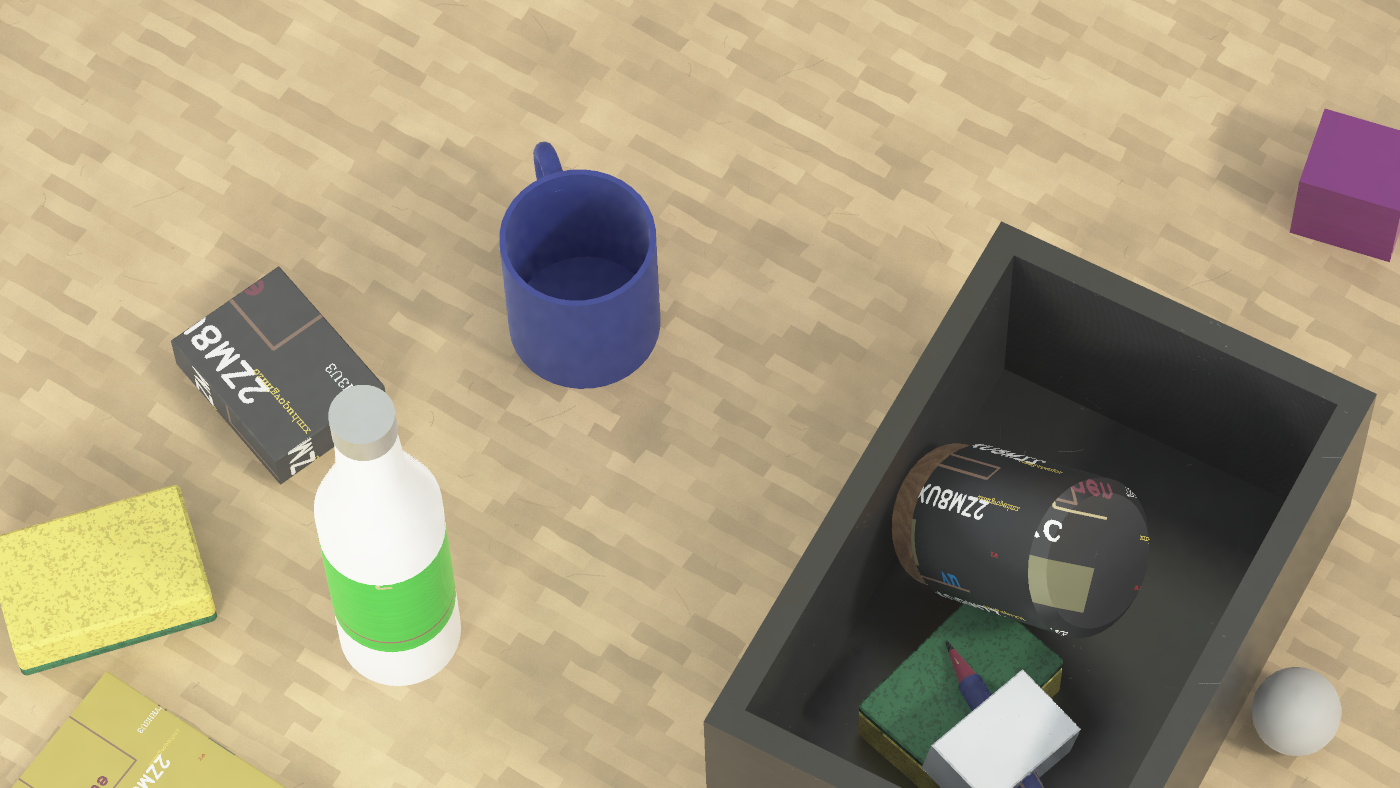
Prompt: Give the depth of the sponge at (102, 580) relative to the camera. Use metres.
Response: 2.3 metres

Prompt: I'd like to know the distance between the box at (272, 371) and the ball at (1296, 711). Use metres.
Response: 0.5 metres

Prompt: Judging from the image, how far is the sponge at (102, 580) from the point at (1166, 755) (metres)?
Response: 0.5 metres

